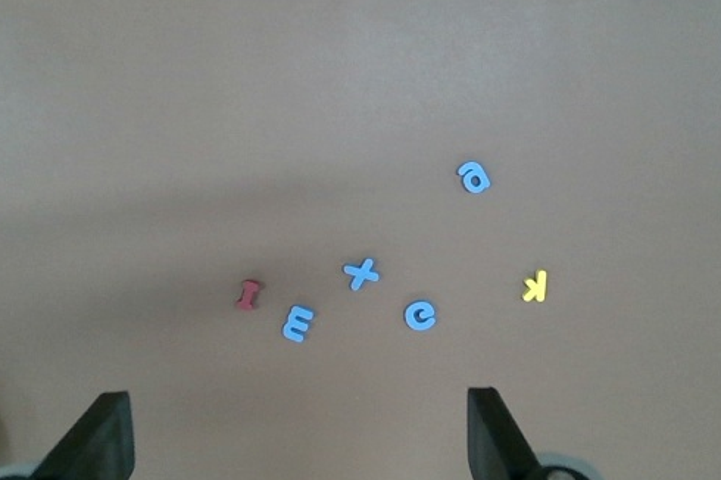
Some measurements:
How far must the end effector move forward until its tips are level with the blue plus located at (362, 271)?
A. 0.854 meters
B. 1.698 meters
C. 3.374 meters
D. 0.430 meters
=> D
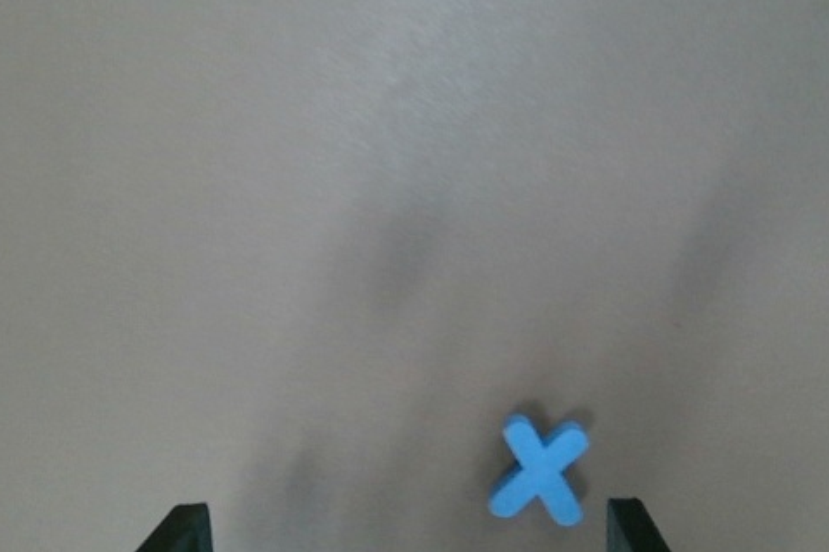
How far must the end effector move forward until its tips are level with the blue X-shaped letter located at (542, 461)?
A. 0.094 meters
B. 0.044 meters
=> B
